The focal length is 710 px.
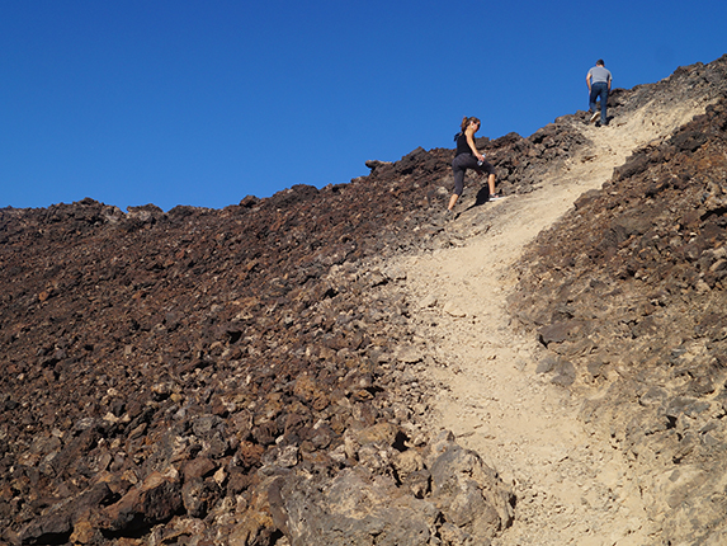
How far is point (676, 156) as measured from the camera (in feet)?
31.2

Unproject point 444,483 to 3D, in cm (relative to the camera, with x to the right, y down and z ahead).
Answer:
(66, 172, 591)

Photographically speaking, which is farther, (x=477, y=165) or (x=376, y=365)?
(x=477, y=165)

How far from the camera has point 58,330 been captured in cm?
1091

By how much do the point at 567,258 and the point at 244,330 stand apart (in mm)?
4193

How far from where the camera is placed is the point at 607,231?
8686 millimetres

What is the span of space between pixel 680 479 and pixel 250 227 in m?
9.71

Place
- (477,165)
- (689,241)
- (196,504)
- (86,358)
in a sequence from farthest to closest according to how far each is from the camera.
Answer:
(477,165) → (86,358) → (689,241) → (196,504)

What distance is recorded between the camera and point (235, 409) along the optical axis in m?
7.41

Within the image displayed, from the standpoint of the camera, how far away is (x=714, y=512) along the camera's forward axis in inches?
199

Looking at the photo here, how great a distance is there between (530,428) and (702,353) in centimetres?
159

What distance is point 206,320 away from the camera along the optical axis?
9.87 metres

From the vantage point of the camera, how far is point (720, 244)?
23.7 ft

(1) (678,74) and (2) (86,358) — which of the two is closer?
(2) (86,358)

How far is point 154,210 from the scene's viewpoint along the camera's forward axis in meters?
17.5

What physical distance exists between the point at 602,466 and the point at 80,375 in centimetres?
655

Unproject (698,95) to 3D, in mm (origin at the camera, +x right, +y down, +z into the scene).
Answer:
(6411, -3409, 14145)

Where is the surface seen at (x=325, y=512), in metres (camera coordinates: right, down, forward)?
(-0.30, 1.88, 5.58)

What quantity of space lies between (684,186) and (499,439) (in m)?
4.05

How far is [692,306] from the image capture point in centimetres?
685

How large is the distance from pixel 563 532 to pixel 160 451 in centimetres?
381

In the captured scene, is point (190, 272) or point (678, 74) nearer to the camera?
point (190, 272)

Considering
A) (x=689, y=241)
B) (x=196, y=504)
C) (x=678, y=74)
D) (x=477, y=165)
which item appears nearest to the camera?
(x=196, y=504)
